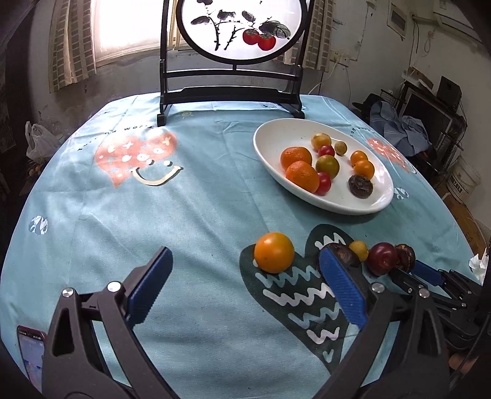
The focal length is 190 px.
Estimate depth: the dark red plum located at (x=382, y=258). approximately 159 mm
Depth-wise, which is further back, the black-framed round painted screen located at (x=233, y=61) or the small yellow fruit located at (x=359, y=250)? the black-framed round painted screen
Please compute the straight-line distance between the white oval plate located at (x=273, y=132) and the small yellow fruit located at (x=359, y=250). approximately 252 mm
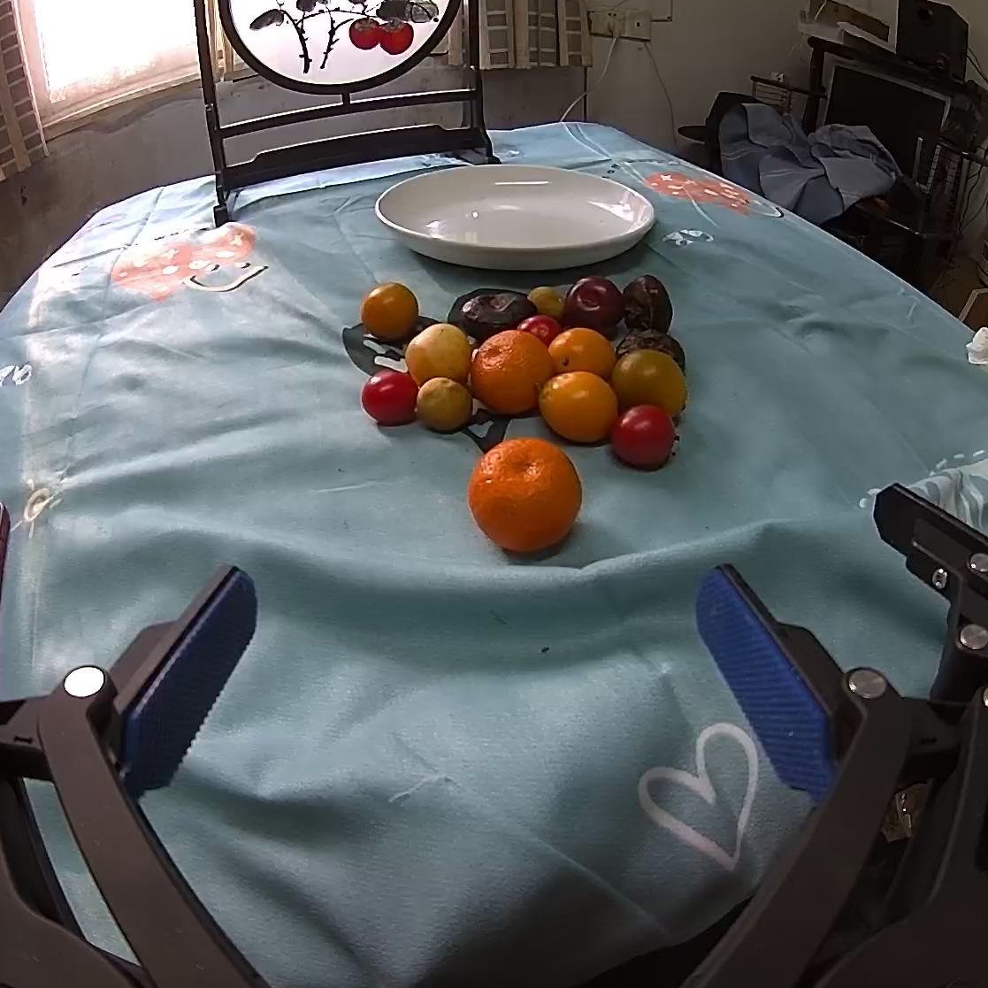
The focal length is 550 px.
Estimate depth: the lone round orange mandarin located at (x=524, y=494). approximately 206 mm
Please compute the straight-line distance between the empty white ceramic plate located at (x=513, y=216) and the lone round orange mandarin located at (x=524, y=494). approximately 388 mm
